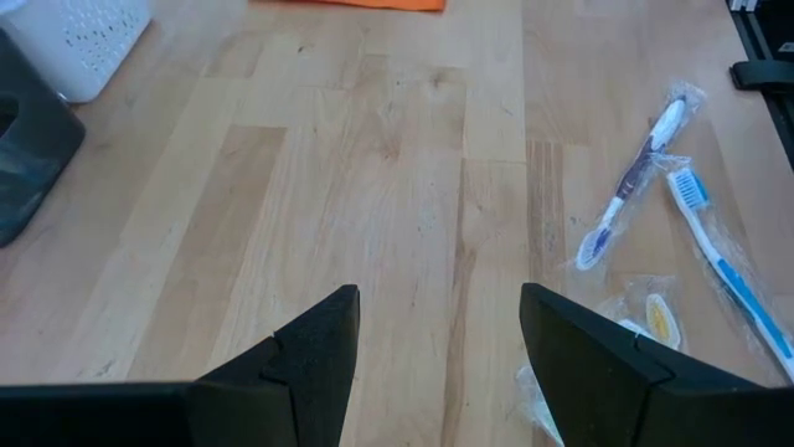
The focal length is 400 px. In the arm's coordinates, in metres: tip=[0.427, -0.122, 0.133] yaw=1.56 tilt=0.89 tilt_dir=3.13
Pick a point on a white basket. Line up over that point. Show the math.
White basket: pixel (72, 35)
Where the gripper would land: (419, 384)
Gap right in the image ≈ -0.262 m
Gap up in the image ≈ 0.245 m
Image right, in the arm's axes = (cos(yaw), sin(yaw)) = (cos(1.56), sin(1.56)) = (0.011, 1.000)
Image up, in the arm's axes = (-sin(yaw), cos(yaw)) = (-1.000, 0.011)
Move = gap right × image right + gap up × image up = -0.262 × (0.011, 1.000) + 0.245 × (-1.000, 0.011) = (-0.248, -0.259) m
Goal = tip + move = (0.427, -0.122) + (-0.248, -0.259) = (0.179, -0.381) m
Distance to move = √((-0.248)² + (-0.259)²) = 0.359 m
Lined up before moving (within 0.02 m)? 0.359 ≥ 0.02, so no
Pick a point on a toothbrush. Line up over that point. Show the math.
Toothbrush: pixel (663, 132)
Where the gripper would land: (419, 384)
Gap right in the image ≈ 0.184 m
Gap up in the image ≈ 0.171 m
Image right, in the arm's axes = (cos(yaw), sin(yaw)) = (cos(1.56), sin(1.56)) = (0.011, 1.000)
Image up, in the arm's axes = (-sin(yaw), cos(yaw)) = (-1.000, 0.011)
Move = gap right × image right + gap up × image up = 0.184 × (0.011, 1.000) + 0.171 × (-1.000, 0.011) = (-0.169, 0.186) m
Goal = tip + move = (0.427, -0.122) + (-0.169, 0.186) = (0.258, 0.064) m
Distance to move = √((-0.169)² + 0.186²) = 0.251 m
Lined up before moving (within 0.02 m)? 0.251 ≥ 0.02, so no
